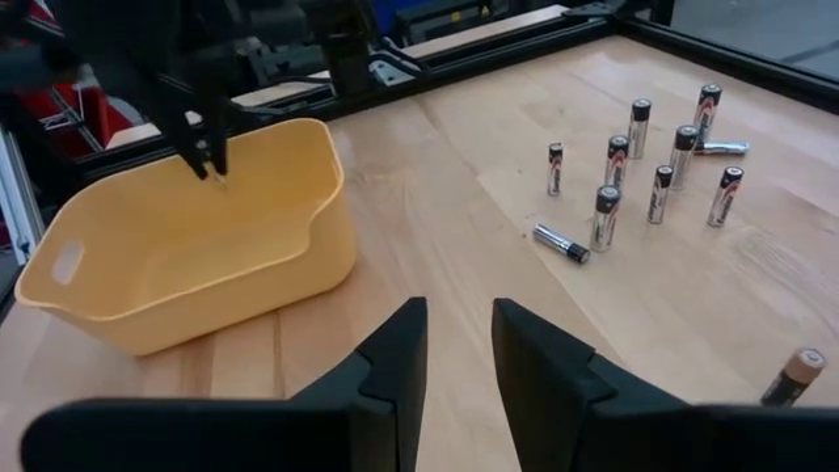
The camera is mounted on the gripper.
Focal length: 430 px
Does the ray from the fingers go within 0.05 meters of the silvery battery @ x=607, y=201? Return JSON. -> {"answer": false}
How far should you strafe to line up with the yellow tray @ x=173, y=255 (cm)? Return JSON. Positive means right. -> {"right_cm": -23.1}
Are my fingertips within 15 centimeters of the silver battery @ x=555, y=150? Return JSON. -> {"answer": false}
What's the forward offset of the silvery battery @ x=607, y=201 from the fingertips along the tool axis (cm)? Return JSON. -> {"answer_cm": 15.9}
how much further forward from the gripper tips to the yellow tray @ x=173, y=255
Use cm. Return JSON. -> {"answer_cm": 24.8}
